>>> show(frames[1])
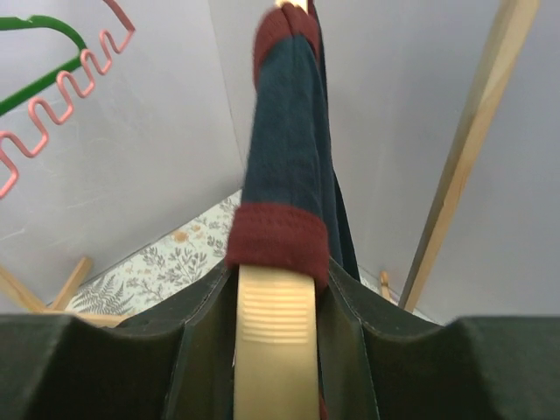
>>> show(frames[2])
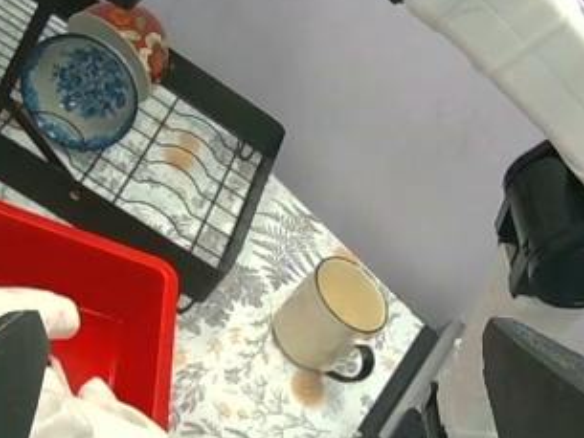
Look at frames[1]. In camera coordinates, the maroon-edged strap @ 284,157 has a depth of 4 inches.
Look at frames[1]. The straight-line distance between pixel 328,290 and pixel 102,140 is 25 inches.
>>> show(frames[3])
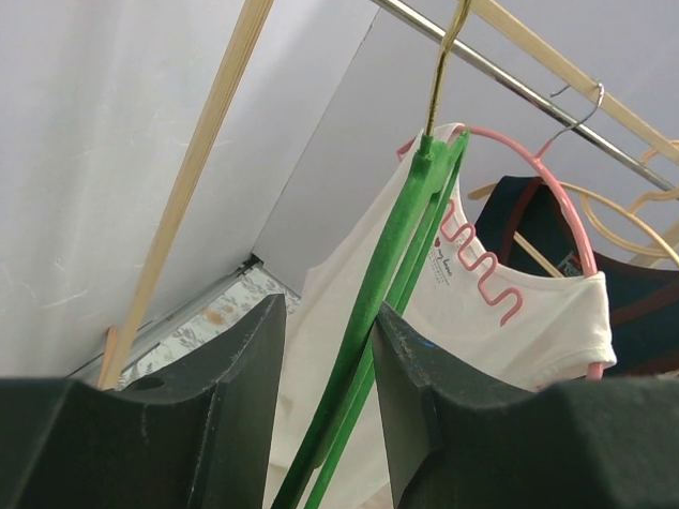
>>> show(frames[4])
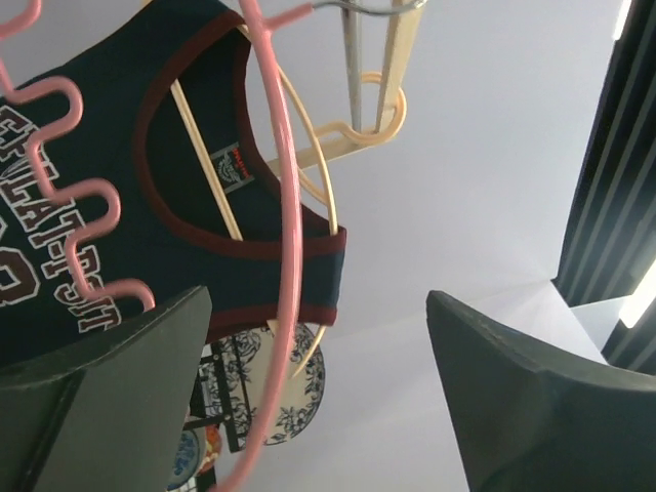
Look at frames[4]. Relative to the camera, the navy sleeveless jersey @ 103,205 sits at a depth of 15 inches.
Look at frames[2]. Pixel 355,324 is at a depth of 28 inches.
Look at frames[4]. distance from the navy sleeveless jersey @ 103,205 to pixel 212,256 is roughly 5 inches
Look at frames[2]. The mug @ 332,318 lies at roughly 28 inches from the camera.
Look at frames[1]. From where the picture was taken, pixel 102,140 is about 24 inches away.
